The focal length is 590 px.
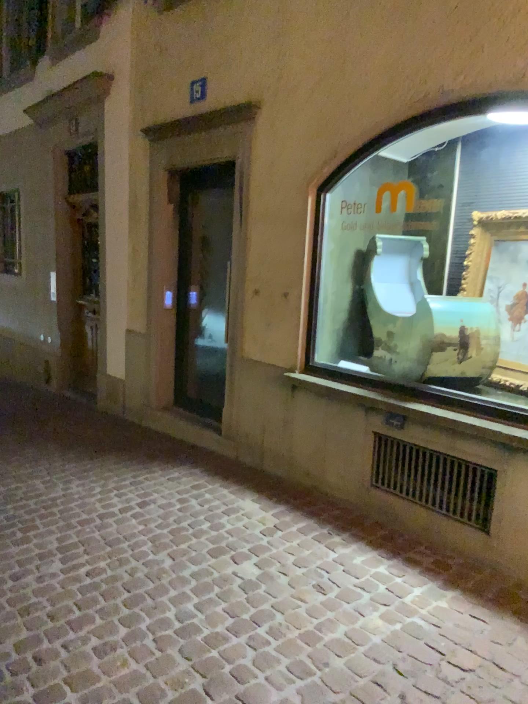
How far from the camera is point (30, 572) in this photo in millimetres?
2553

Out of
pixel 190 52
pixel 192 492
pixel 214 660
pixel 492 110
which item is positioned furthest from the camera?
pixel 190 52

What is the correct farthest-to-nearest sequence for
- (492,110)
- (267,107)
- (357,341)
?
(357,341) > (267,107) > (492,110)

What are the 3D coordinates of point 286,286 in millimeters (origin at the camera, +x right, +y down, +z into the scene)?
(143, -360, 3627)

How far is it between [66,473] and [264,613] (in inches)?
78.2

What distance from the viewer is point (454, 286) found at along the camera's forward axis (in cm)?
304

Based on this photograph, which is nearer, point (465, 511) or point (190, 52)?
point (465, 511)

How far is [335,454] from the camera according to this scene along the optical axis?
11.1ft

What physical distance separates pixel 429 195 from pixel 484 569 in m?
2.31

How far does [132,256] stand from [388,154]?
229 cm

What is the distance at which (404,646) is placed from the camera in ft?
6.84

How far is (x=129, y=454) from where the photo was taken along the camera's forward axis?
4152mm

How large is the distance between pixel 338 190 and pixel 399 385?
51.7 inches

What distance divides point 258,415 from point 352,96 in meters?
2.00

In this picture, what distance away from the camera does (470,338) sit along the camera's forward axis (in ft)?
10.0

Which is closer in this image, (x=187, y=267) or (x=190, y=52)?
(x=190, y=52)

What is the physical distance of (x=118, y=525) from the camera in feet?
9.87

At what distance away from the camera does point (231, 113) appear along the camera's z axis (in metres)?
3.89

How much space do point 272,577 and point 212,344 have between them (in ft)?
8.74

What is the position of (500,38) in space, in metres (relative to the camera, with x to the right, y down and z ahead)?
(1.03, -1.33, 2.54)

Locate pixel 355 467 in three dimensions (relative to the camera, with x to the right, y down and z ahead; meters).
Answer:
(0.51, 0.69, 3.28)

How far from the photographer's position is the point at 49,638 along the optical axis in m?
2.12

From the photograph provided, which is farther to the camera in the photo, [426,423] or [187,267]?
[187,267]
